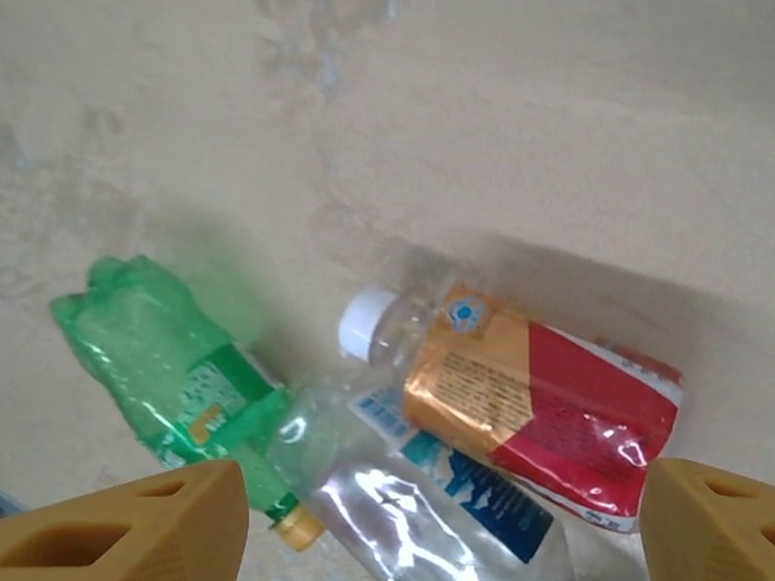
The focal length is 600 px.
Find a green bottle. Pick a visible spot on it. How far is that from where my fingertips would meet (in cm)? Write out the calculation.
Where the fingertips would meet: pixel (444, 487), depth: about 9.4 cm
Green bottle: pixel (196, 402), depth: about 26.0 cm
Forward = object depth - fingertip depth = 26.0 - 9.4 = 16.6 cm
Right of the fingertips: about -10.6 cm
Down from the fingertips: about 2.4 cm
Total distance = sqrt(forward^2 + right^2 + down^2) = sqrt(16.6^2 + (-10.6)^2 + 2.4^2) = 19.8 cm
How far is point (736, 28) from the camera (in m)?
0.23
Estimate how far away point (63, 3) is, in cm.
34.9
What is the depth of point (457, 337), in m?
0.22
